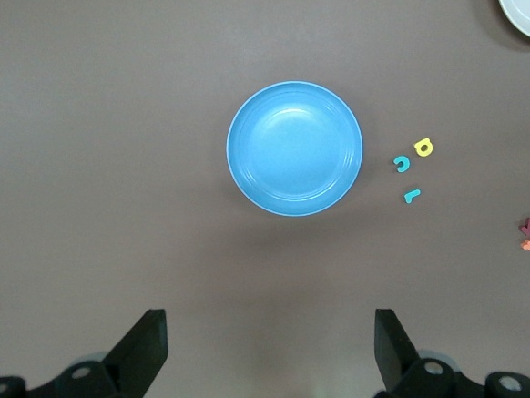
| lateral correction for the blue plate at (295, 148) | Right |
| the blue plate at (295, 148) forward distance from tips along the gripper's pointing direction | 37.7 centimeters |
